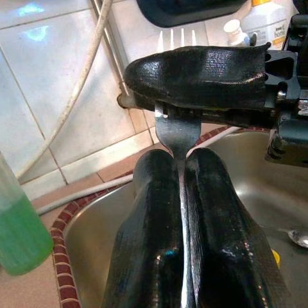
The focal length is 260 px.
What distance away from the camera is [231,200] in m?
0.069

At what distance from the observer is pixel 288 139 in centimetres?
10.1

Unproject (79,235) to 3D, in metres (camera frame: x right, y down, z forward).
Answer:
(-0.110, 0.120, 0.383)

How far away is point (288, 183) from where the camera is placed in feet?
1.577

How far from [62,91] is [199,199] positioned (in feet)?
1.423

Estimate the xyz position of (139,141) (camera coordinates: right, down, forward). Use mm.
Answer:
(-30, -26, 536)

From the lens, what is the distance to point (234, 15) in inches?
22.44

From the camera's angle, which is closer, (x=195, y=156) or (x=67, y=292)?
(x=195, y=156)

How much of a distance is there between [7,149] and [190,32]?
419 millimetres

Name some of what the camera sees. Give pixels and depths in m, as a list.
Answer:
- fork (176, 125): 0.133 m

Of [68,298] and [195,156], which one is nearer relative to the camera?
[195,156]

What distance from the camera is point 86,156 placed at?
19.40 inches

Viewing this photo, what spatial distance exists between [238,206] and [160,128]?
0.239 ft

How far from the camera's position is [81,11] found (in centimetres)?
44.2

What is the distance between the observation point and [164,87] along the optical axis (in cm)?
11.8

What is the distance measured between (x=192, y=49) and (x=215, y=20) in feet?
1.717

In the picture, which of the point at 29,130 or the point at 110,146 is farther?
the point at 110,146

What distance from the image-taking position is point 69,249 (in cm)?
34.4
